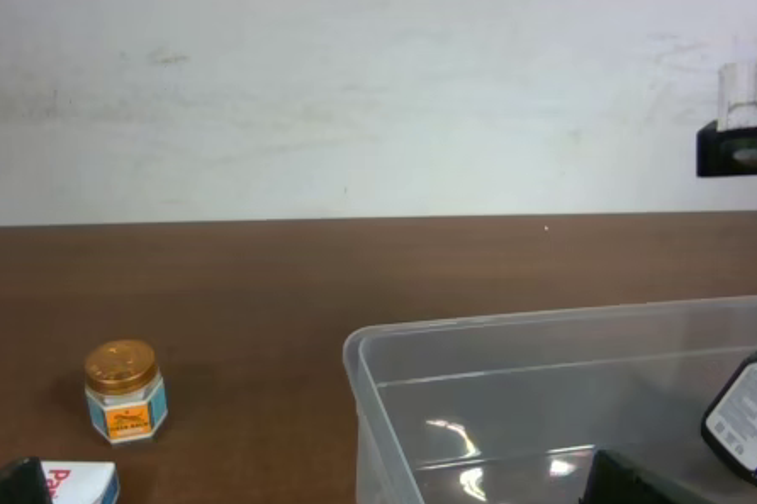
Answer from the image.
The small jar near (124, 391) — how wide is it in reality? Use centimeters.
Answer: around 4.1cm
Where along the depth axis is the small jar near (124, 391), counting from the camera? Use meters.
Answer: around 0.305m
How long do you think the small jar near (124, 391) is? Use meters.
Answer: around 0.058m
